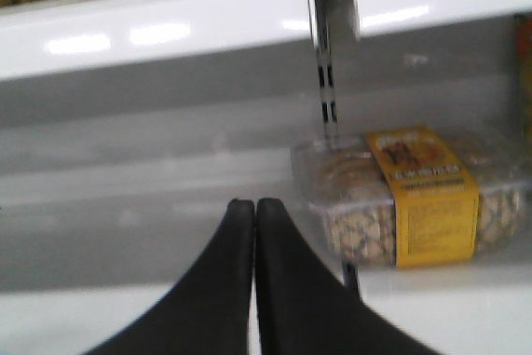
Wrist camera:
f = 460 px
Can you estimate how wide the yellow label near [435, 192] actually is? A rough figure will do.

~0.07 m.

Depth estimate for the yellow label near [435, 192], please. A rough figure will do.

~0.41 m.

